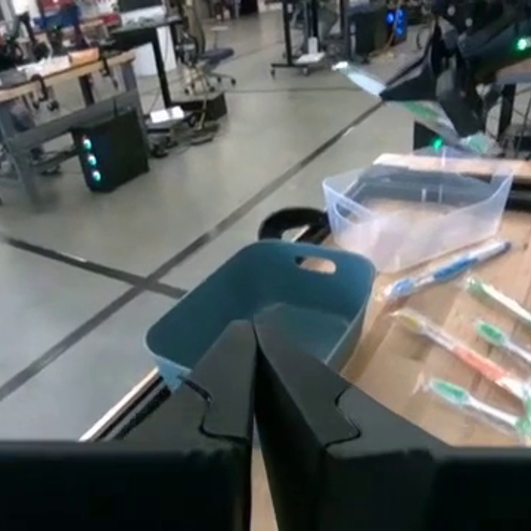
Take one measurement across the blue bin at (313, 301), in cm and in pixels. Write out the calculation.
True span ≈ 20.3 cm
Edges: (157, 322), (369, 295)
Span in pixels = √((369 - 157)² + (322 - 295)²) = 214 px
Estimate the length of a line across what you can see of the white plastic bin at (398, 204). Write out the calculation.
True span ≈ 23.0 cm
Edges: (332, 234), (511, 174)
Span in pixels = √((511 - 332)² + (234 - 174)²) = 189 px
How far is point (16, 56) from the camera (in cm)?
355.3
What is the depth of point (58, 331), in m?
2.12
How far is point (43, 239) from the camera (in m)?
3.06
